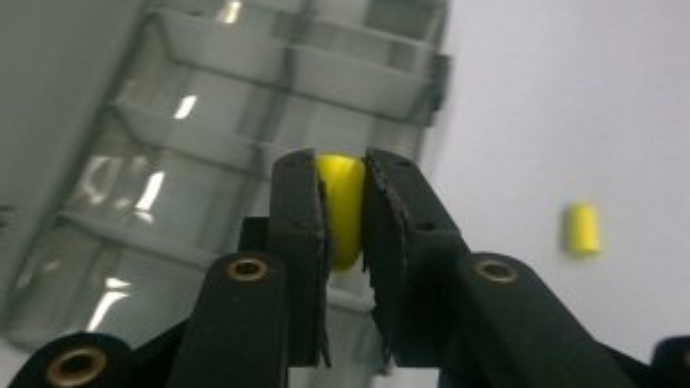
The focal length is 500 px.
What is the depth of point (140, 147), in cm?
24.1
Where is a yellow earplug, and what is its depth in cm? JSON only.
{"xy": [339, 167], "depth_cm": 10.0}
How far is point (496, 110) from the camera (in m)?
0.26
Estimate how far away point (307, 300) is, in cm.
7.4
